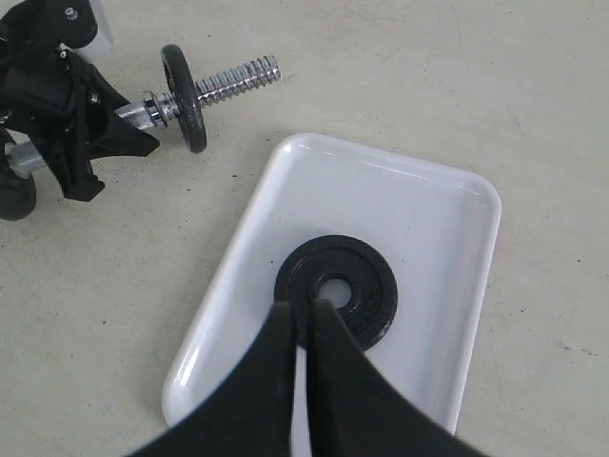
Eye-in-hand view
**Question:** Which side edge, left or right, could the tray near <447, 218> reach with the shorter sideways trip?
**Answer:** Right.

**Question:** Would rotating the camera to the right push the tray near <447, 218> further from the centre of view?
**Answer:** No.

